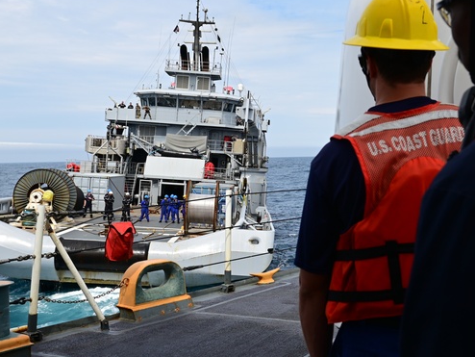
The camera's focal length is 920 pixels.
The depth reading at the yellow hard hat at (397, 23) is 2.25 m.
